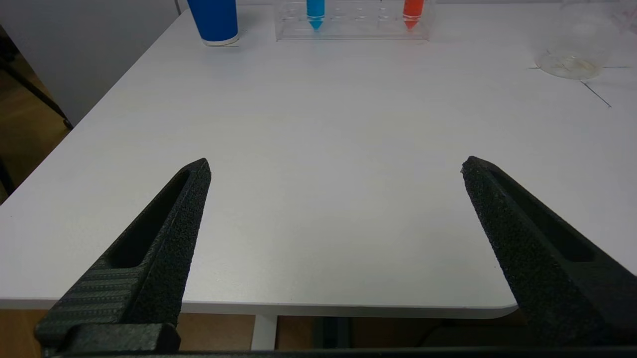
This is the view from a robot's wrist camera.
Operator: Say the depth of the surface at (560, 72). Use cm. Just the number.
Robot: 40.3
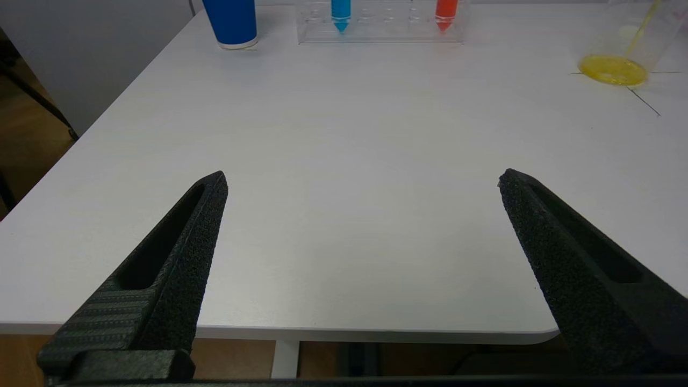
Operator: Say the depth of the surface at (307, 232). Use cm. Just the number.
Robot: 25.7
